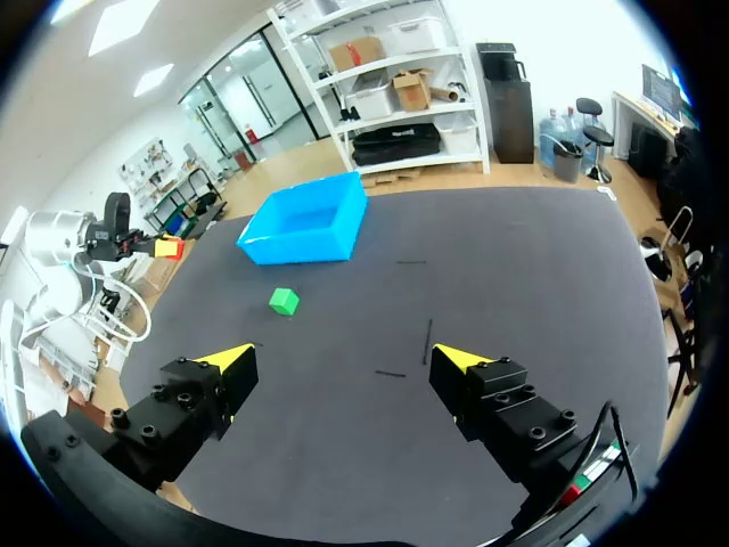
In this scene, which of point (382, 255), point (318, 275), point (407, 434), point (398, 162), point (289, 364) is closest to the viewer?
point (407, 434)

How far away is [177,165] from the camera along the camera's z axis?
11.387 ft

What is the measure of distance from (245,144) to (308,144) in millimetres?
1293

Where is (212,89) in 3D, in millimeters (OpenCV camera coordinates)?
(-2495, -3164, 2890)

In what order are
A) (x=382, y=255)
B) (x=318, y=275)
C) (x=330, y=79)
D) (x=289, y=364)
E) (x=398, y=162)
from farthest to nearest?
(x=398, y=162) → (x=330, y=79) → (x=318, y=275) → (x=382, y=255) → (x=289, y=364)

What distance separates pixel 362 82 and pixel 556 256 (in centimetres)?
177.2

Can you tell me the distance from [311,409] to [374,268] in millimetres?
220

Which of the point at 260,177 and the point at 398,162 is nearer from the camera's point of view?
the point at 398,162

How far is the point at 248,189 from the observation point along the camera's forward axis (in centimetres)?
306.7

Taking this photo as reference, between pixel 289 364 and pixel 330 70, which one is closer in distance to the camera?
pixel 289 364

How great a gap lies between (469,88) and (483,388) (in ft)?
6.548

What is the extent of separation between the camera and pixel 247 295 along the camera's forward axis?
17.22 inches

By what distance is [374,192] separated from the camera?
6.089 ft

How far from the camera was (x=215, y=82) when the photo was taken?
2837 mm

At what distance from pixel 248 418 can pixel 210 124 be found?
491.5 centimetres

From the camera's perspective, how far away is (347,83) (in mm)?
1624

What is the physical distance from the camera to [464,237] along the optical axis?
33.6 centimetres

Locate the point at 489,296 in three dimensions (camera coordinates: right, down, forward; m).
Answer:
(0.169, 0.038, 0.262)

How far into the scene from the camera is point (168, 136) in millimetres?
3130

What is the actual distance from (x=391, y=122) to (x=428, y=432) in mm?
2167

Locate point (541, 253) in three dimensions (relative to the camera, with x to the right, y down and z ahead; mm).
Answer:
(265, -18, 261)

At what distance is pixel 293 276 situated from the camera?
0.423m

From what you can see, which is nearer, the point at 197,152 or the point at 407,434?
the point at 407,434
